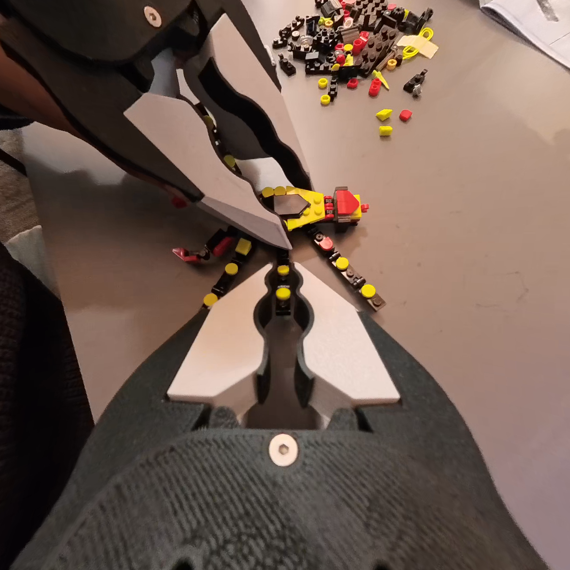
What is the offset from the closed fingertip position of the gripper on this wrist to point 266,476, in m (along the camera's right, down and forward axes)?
(-0.004, 0.051, -0.106)

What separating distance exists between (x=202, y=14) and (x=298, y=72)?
0.466ft

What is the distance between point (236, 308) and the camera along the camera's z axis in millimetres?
95

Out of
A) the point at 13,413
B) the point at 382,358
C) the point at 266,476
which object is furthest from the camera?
the point at 13,413

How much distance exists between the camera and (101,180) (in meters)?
0.197

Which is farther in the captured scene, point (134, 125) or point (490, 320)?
point (490, 320)

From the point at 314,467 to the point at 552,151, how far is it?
26.7 cm

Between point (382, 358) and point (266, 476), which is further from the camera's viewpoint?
point (382, 358)

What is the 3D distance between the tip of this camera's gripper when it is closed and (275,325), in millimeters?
41

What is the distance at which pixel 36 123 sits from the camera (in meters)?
0.220

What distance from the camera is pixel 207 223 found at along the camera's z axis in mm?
179

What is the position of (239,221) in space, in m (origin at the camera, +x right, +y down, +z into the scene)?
(-0.025, -0.035, 0.131)

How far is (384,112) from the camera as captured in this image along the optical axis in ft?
0.626

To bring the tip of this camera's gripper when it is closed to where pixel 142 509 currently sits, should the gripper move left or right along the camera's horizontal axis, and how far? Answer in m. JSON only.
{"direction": "left", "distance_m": 0.025}

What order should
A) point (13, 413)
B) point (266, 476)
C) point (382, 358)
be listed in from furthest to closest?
point (13, 413) → point (382, 358) → point (266, 476)

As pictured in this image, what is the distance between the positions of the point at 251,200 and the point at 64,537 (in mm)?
126

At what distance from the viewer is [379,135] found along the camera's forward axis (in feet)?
0.628

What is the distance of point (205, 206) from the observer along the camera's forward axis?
121 mm

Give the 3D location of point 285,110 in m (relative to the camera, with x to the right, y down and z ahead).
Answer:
(0.000, -0.099, 0.136)

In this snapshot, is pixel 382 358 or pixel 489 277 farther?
pixel 489 277

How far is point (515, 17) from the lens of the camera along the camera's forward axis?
0.213m

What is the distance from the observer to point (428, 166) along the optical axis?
0.180m

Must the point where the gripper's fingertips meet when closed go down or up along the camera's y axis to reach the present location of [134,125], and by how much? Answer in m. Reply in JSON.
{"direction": "up", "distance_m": 0.049}

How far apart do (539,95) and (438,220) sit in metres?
0.146

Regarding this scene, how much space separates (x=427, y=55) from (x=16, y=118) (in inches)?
12.32

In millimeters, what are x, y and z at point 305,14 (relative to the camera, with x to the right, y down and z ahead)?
(21, -271, 239)

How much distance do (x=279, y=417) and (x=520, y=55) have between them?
0.348m
